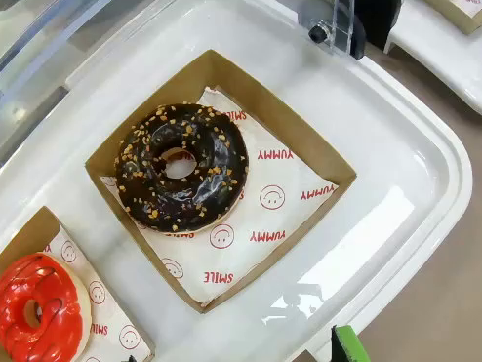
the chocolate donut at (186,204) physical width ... 8.9 centimeters.
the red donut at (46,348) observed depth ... 23.4 centimeters.
